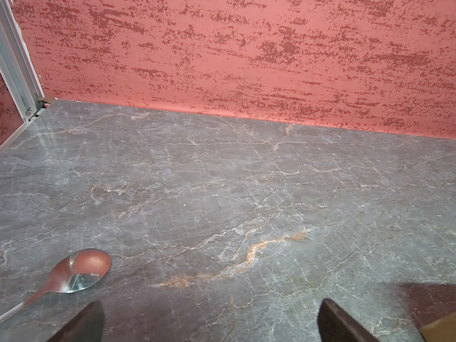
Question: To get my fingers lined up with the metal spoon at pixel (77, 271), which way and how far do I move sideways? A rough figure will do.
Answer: Estimate: 111 mm to the left.

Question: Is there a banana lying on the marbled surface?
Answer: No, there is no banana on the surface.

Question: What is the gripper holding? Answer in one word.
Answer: Nothing

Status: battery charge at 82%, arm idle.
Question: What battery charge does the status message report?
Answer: The status message reports a battery charge of 82%.

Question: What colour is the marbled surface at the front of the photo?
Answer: The marbled surface is grey.

